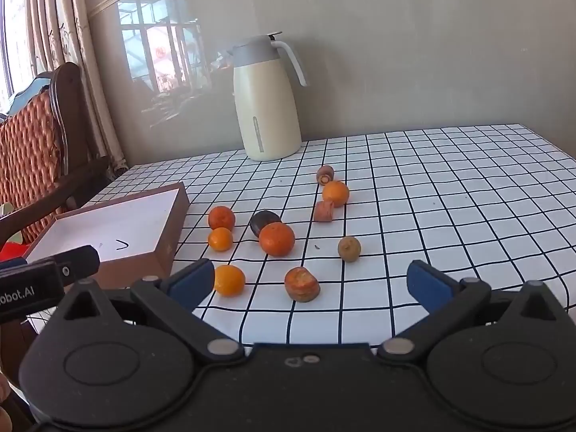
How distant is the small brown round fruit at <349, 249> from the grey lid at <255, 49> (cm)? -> Approx. 45.3 cm
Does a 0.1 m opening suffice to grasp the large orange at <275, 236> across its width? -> Yes
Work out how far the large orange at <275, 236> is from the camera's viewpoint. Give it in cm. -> Approx. 34.1 cm
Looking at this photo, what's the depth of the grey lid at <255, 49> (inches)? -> Approx. 21.9 in
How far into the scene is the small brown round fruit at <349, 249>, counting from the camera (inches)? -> Approx. 12.6 in
